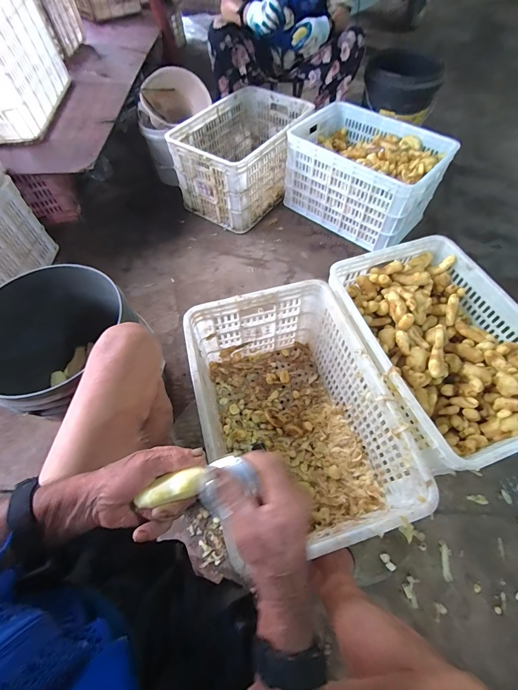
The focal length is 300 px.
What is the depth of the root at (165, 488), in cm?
32.4
